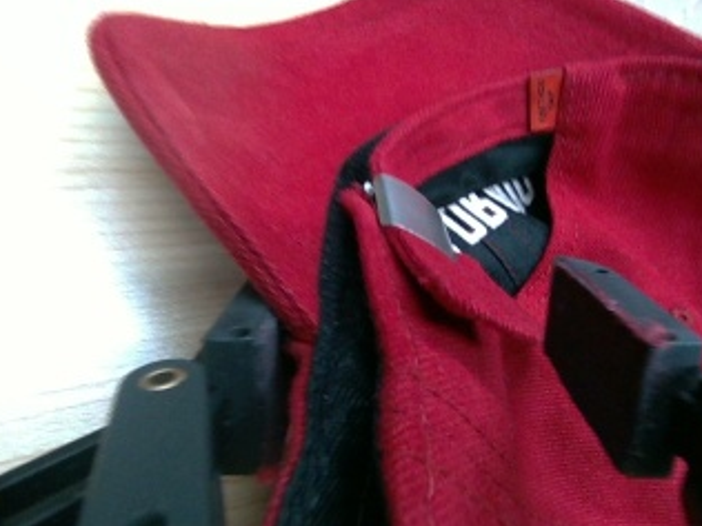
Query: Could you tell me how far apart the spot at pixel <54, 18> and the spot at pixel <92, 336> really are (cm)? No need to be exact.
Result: 13 cm.
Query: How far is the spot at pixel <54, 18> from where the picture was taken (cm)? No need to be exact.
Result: 19 cm.
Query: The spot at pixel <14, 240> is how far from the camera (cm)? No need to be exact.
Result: 14 cm.
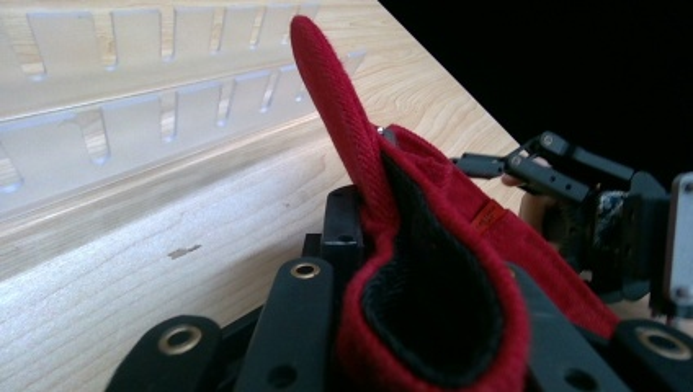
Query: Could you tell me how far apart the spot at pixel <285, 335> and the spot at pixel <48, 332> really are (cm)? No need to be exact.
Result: 19 cm.
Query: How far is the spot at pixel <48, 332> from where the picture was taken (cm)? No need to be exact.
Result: 18 cm.
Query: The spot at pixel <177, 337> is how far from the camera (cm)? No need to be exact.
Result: 6 cm.
